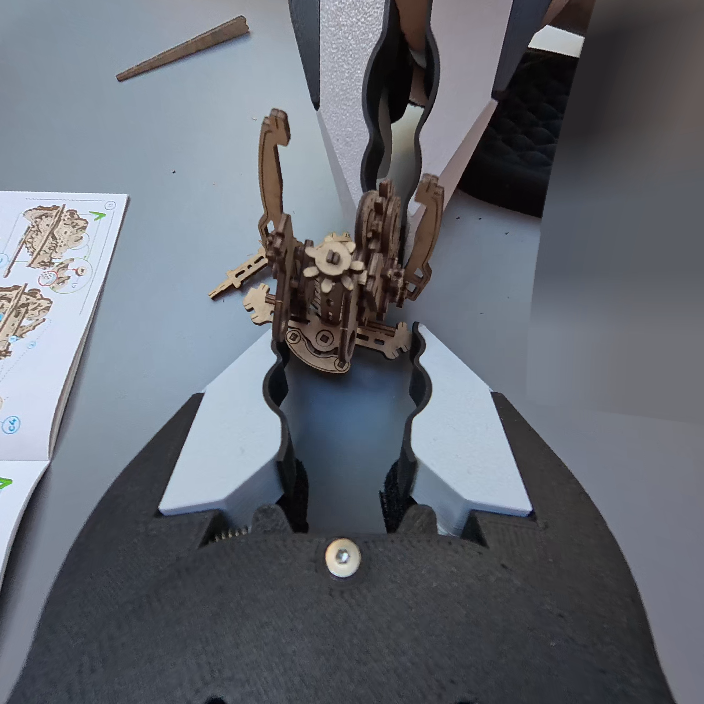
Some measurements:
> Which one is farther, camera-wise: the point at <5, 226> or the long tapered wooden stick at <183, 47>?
long tapered wooden stick at <183, 47>
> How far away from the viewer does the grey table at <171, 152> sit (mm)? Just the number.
192
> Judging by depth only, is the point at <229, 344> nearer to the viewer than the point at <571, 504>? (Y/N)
N
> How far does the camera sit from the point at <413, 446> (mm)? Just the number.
74
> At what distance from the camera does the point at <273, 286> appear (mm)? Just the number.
165
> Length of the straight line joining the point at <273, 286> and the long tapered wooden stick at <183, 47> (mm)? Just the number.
208
